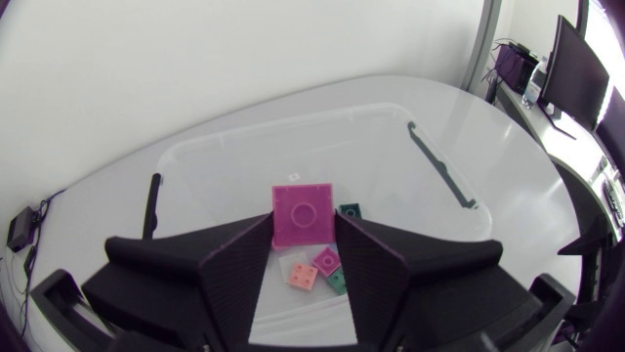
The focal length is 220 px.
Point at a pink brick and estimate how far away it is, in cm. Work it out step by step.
Position in the image: (303, 212)
Edge pixels: (301, 185), (304, 246)
Size in pixels = sqrt((304 - 301)^2 + (246 - 185)^2) = 61 px
Physical size: about 3.1 cm
Distance = focal length * physical size / size in pixels = 220 * 3.1 / 61 = 11.2 cm
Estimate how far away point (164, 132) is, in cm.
49.3
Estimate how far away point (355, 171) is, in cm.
28.8
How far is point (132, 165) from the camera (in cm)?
43.2
